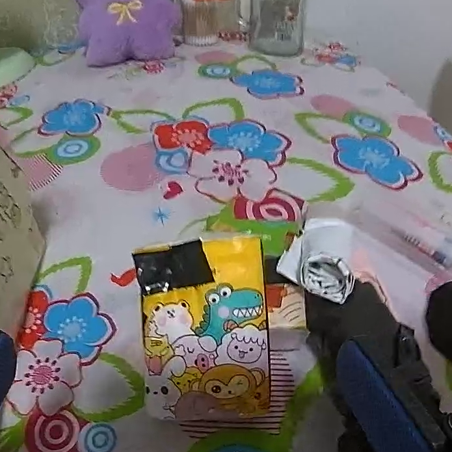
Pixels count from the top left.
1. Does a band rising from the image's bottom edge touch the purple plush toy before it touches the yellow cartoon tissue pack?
no
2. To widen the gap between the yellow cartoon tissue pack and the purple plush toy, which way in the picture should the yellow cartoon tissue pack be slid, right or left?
right
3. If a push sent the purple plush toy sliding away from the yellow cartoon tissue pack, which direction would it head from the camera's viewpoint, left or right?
left
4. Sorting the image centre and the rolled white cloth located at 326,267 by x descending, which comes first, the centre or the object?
the object
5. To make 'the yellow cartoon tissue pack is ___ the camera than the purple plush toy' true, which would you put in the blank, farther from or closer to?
closer to
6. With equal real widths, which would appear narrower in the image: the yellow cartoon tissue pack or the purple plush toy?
the purple plush toy
